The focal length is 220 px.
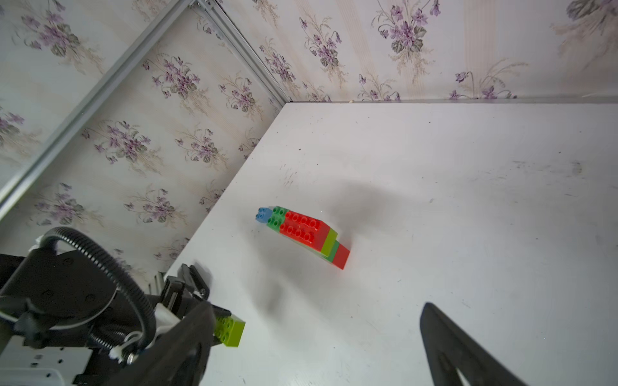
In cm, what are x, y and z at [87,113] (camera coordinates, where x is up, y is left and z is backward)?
(17.9, 55.3, -53.2)

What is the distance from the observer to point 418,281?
293 mm

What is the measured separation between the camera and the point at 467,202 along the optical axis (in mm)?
306

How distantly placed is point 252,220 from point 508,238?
0.504 m

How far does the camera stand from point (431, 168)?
0.361 metres

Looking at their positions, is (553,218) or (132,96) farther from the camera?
(132,96)

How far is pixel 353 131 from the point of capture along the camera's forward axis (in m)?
0.521

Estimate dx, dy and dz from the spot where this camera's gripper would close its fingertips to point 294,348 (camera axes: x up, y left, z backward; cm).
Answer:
(-18.2, 2.8, -24.9)

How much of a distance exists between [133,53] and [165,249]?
1.793ft

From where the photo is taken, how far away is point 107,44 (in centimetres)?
54.3

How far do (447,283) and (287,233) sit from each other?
21.2cm

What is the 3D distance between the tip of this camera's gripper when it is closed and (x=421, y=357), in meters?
0.242

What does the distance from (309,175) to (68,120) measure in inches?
23.18

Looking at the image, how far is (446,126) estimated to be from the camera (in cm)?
38.4

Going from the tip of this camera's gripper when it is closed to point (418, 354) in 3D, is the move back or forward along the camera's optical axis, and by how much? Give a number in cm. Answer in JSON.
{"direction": "forward", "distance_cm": 16.1}

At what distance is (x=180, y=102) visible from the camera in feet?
2.189

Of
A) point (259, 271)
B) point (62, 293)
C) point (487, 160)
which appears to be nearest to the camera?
point (62, 293)

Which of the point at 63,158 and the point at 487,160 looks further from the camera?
the point at 63,158

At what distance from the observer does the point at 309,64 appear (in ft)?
2.026

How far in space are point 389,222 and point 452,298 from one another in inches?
4.97

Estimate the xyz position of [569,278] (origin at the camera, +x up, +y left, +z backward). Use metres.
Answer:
(-0.082, -0.262, -0.220)

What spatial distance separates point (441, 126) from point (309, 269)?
0.340 metres

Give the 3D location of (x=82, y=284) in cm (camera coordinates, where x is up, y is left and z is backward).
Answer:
(-7.6, 20.2, -19.1)

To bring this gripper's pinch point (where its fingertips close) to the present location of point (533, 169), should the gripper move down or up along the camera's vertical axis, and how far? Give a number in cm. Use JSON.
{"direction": "up", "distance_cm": 7.8}

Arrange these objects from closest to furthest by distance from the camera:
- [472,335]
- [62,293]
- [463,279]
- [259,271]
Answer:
[62,293], [472,335], [463,279], [259,271]

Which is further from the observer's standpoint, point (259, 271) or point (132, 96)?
point (132, 96)

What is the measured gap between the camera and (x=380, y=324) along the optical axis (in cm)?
29.3
